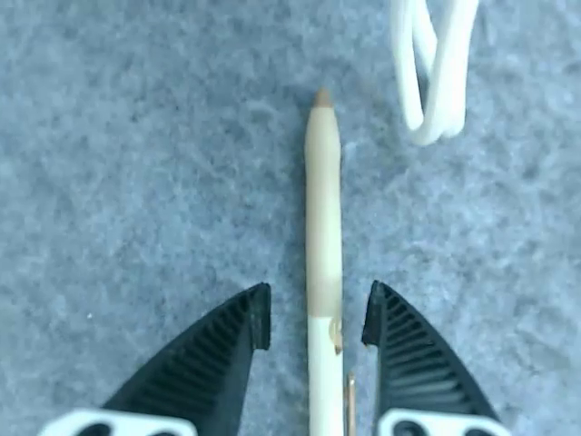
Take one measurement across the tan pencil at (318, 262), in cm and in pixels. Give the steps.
Real size ~ 1.1 cm
Edges: (306, 263), (342, 262)
Size in pixels = sqrt((342 - 306)**2 + (263 - 262)**2) = 36 px
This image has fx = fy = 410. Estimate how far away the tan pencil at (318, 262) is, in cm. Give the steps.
Depth = focal length * real size / size in pixels = 410 * 1.1 / 36 = 12.5 cm
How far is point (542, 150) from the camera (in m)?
0.131
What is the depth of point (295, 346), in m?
0.132
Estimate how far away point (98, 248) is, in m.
0.133
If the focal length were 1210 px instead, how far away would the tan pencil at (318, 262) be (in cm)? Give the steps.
Depth = focal length * real size / size in pixels = 1210 * 1.1 / 36 = 37.0 cm
